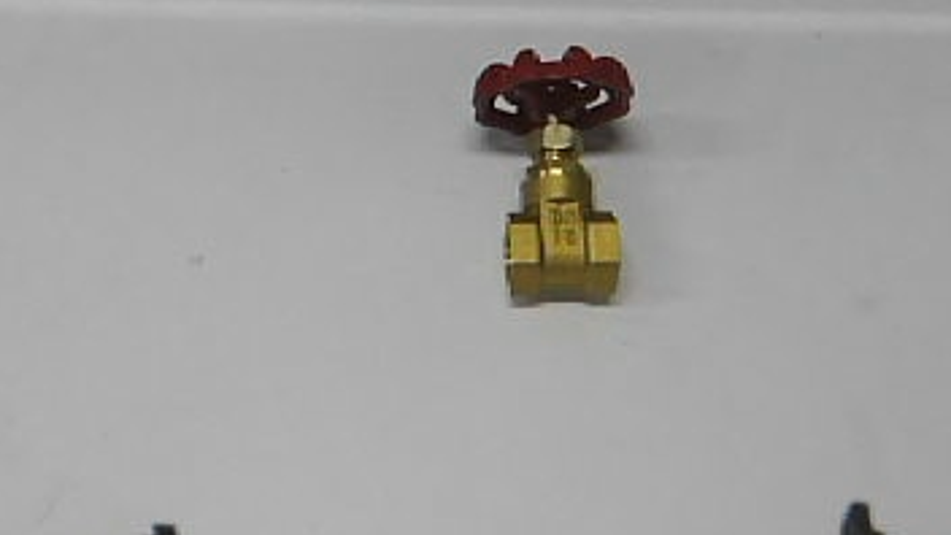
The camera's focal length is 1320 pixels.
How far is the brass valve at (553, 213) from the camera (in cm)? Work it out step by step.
Physical size: about 7.4 cm
Opposite edges: (553, 63), (553, 298)
Size in the image = 298 - 63 = 235 px
Distance = focal length * physical size / size in the image = 1320 * 7.4 / 235 = 41.6 cm
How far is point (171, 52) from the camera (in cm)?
45.9
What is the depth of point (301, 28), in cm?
46.8
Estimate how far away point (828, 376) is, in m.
0.42
